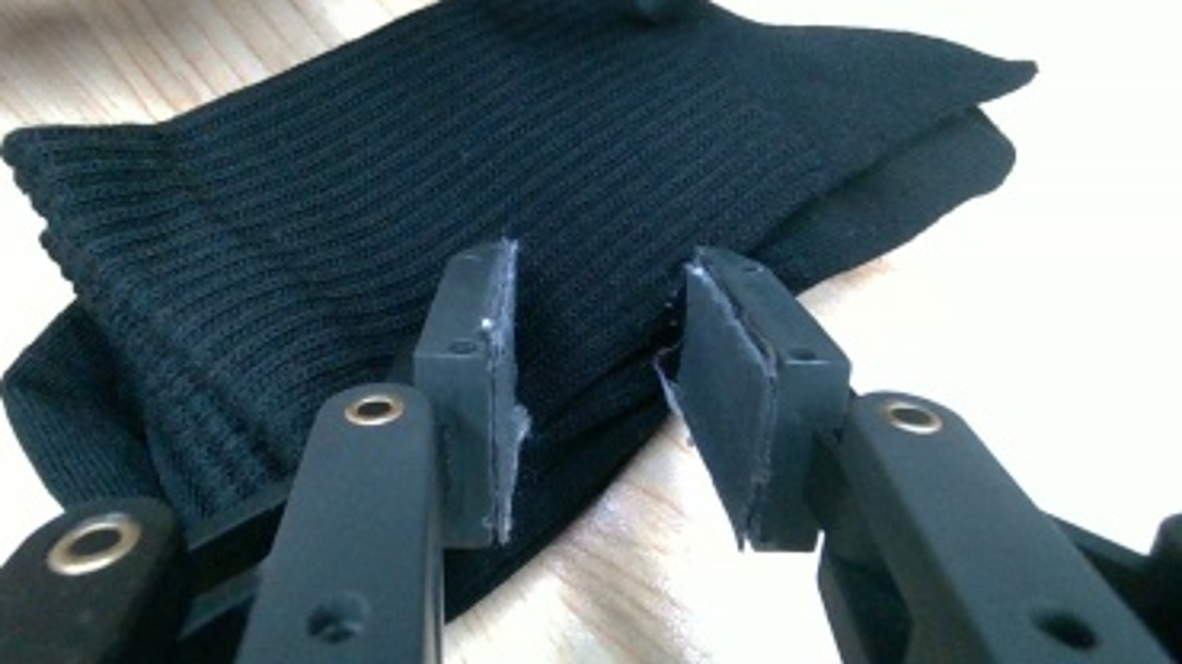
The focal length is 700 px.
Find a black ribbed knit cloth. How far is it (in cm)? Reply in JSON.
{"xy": [563, 129], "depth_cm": 11.8}
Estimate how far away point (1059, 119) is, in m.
0.148
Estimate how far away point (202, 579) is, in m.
0.061
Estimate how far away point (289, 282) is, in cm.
9.8
